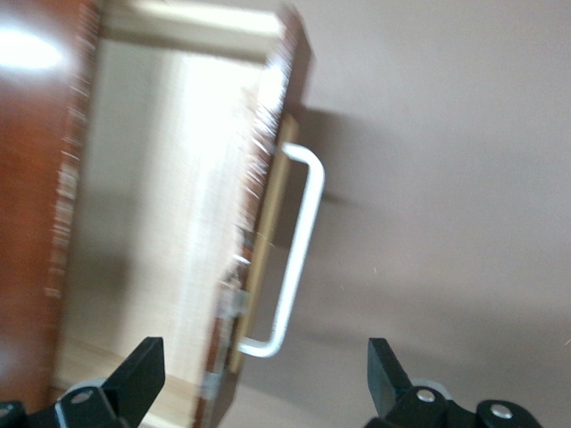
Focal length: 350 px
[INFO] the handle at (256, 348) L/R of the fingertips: left
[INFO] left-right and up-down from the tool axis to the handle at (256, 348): 1.5 cm left, then 5.1 cm down
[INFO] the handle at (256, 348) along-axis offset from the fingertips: 10.6 cm
